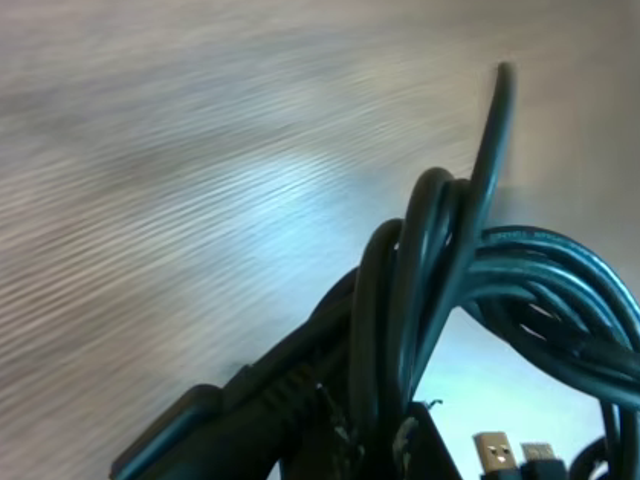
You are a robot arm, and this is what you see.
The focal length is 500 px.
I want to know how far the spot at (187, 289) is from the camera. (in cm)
~15.8cm
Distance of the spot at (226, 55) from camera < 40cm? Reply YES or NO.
YES
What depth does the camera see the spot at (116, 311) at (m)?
~0.144m
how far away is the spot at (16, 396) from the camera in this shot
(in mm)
~128mm
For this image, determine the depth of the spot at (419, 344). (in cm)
~9.3cm
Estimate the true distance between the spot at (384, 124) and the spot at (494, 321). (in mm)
~134mm
